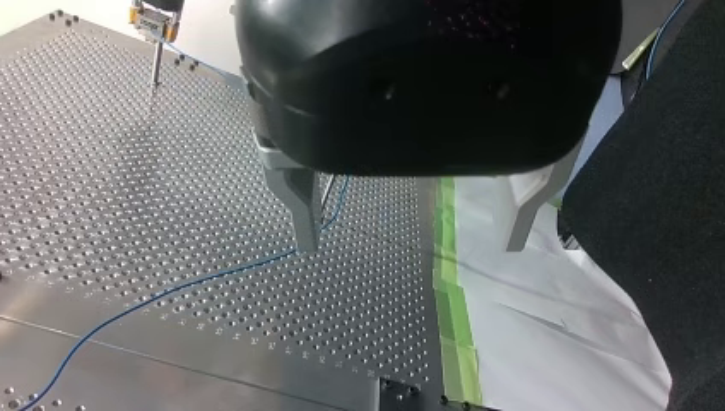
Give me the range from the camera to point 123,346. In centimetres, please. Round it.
52 centimetres from the camera.

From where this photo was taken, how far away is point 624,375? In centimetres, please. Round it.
Estimated at 79 centimetres.

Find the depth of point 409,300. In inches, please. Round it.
Roughly 29 inches from the viewpoint.

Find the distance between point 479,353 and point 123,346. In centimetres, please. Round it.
I'd say 44 centimetres.

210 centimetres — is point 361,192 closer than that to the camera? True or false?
True

